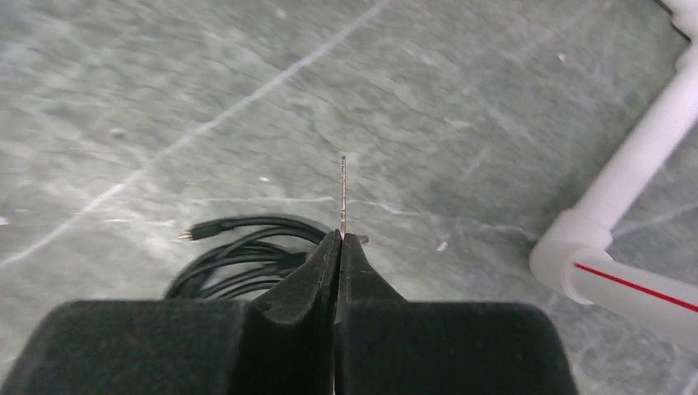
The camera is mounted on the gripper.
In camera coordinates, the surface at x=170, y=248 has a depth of 23.7 cm.
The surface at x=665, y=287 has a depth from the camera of 15.0 cm.
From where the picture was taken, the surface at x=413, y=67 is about 23.8 cm away.
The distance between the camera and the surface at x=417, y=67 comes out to 23.8 cm.
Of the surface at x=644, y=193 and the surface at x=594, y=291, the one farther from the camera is the surface at x=644, y=193.
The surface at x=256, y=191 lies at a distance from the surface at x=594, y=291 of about 20.6 cm.
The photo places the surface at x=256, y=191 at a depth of 23.8 cm.
